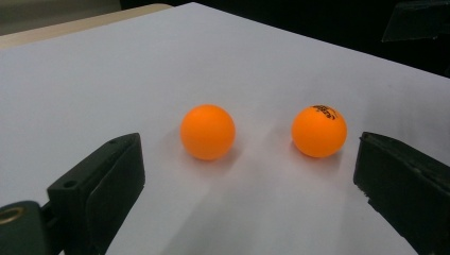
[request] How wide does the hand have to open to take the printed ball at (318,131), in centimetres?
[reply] Maybe 3.8 centimetres.
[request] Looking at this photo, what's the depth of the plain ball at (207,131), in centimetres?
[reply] It's roughly 15.2 centimetres from the lens.
